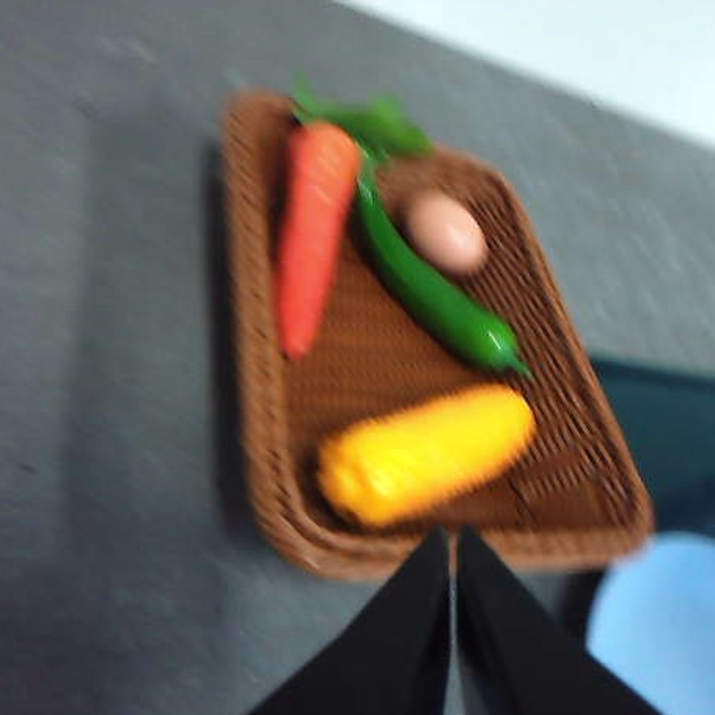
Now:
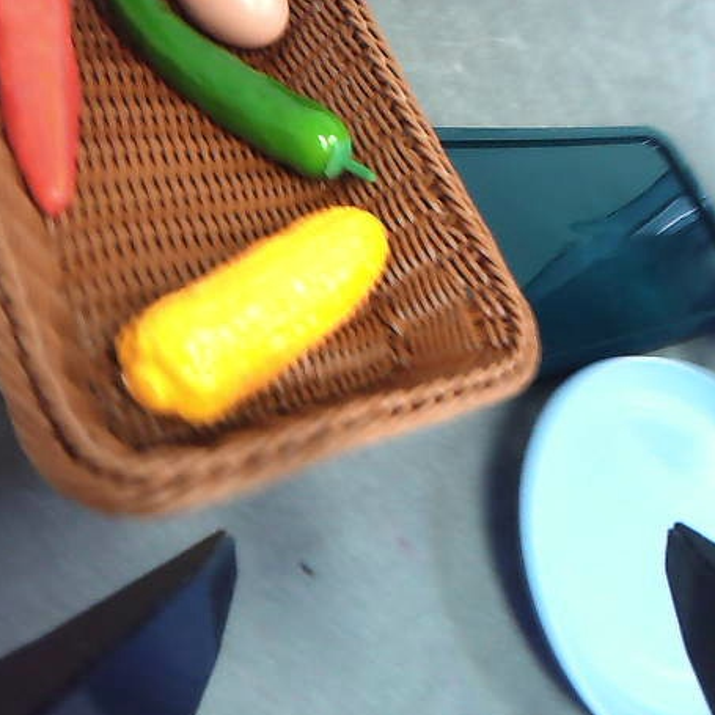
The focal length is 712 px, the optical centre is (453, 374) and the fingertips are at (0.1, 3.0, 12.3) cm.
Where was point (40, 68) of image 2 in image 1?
[312, 260]
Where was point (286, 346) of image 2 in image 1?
[447, 482]
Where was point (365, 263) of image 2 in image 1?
[515, 432]
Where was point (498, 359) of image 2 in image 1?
[615, 527]
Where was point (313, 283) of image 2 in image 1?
[474, 437]
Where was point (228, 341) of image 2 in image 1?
[408, 463]
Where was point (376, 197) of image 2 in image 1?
[530, 390]
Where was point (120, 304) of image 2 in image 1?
[321, 428]
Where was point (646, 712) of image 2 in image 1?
out of view
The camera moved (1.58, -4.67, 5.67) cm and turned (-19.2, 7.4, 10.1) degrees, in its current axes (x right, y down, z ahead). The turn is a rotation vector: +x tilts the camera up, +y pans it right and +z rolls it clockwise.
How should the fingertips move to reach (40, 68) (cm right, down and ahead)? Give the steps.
Same point in image 1: (312, 260)
Lens distortion: small
Corrected for the turn = (312, 260) rotated by (19.2, -7.4, -10.1) degrees = (146, 23)
Disparity in x = 146 - 40 = 106 px
Pixels from centre = 146 - 453 = -307 px
Depth = (focal length · move right - pixels from centre · move ahead) / disparity = (712 · 1.58 - (-307) · 5.67) / 106 = (1124.96 - (-1740.69)) / 106 = 2865.65 / 106 = 27.0 cm
Right of the camera = (x - centre x) · depth / focal length = (40 - 453) · 27.0 / 712 = -15.7 cm
Down from the camera = (y - centre y) · depth / focal length = (68 - 374) · 27.0 / 712 = -11.6 cm
From the fingertips = (right, down, depth) - fingertips = (-15.7, -11.6, 27.0) - (0.1, 3.0, 12.3) = (-15.8, -14.6, 14.7) cm
Between the fingers? no
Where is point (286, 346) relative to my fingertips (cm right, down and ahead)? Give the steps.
Same point in image 1: (447, 482)
Lens distortion: small
Corrected for the turn = (447, 482) rotated by (19.2, -7.4, -10.1) degrees = (352, 250)
Disparity in y = 250 - 346 = -96 px
Pixels from centre = 250 - 374 = -124 px
Depth = (focal length · move down - pixels from centre · move ahead) / disparity = (712 · (-4.67) - (-124) · 5.67) / (-96) = (-3325.04 - (-703.08)) / (-96) = -2621.96 / (-96) = 27.3 cm
Right of the camera = (x - centre x) · depth / focal length = (286 - 453) · 27.3 / 712 = -6.4 cm
Down from the camera = (y - centre y) · depth / focal length = (346 - 374) · 27.3 / 712 = -1.1 cm
From the fingertips = (right, down, depth) - fingertips = (-6.4, -1.1, 27.3) - (0.1, 3.0, 12.3) = (-6.5, -4.1, 15.0) cm
Between the fingers? no
